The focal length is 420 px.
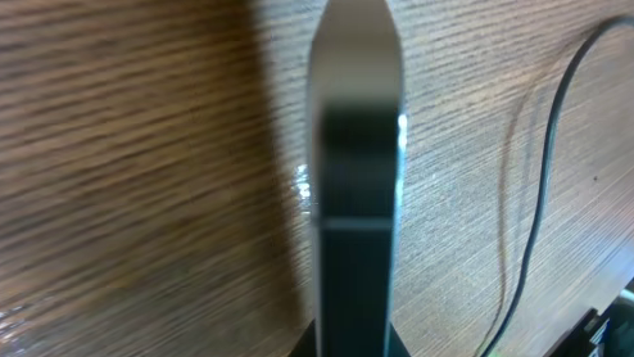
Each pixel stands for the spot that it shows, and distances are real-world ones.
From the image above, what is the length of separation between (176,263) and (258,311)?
0.036m

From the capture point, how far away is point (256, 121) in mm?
109

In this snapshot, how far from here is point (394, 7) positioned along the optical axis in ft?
0.398

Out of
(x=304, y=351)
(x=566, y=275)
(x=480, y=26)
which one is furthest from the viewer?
(x=566, y=275)

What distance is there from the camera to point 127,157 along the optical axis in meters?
0.094

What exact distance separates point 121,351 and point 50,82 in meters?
0.070

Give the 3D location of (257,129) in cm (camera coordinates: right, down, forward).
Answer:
(-1.5, -1.3, 11.0)

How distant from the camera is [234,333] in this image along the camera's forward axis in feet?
0.436

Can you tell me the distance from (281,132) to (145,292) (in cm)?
5.4

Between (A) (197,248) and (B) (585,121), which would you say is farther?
(B) (585,121)

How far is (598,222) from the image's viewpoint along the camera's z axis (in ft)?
1.122

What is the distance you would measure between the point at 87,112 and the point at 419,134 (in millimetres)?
103

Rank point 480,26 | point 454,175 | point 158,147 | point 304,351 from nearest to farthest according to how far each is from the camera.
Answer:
1. point 304,351
2. point 158,147
3. point 480,26
4. point 454,175

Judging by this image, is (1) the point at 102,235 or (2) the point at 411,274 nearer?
(1) the point at 102,235

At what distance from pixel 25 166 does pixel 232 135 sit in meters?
0.042

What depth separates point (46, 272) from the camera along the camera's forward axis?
94 mm

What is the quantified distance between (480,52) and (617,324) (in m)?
1.919

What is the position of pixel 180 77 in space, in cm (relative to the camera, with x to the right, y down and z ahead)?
(-2.9, -2.2, 9.4)

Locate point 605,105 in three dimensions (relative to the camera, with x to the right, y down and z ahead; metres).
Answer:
(0.181, -0.046, 0.245)

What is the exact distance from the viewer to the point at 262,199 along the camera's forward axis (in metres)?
0.119

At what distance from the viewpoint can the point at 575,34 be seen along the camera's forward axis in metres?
0.190

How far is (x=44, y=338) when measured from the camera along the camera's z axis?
9.9cm

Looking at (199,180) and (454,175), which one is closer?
(199,180)
